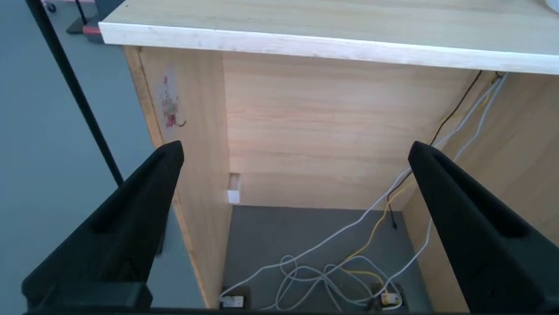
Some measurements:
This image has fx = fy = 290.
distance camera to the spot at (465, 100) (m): 0.889
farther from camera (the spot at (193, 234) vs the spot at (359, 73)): spot at (359, 73)
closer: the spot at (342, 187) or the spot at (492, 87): spot at (492, 87)
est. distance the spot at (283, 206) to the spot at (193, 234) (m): 0.723
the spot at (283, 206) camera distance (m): 1.261
